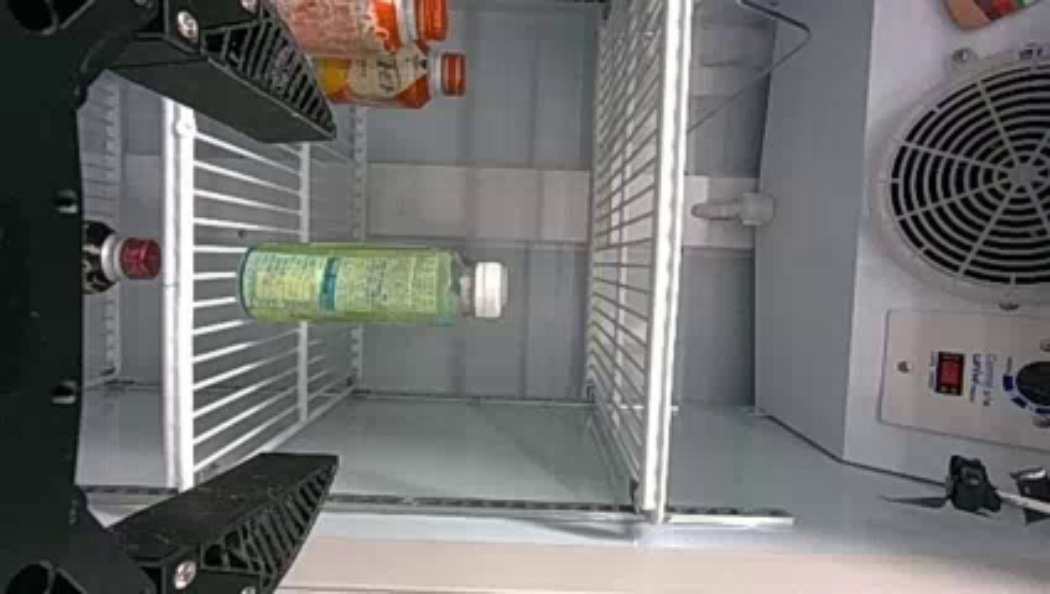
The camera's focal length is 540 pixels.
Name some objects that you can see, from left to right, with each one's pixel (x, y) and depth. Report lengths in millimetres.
1. white wire shelf: [100, 117]; 619 mm
2. dark bottle with red cap: [110, 258]; 467 mm
3. white wire shelf: [236, 387]; 632 mm
4. green bottle: [357, 283]; 366 mm
5. orange bottle: [409, 77]; 480 mm
6. black fan grille: [969, 181]; 401 mm

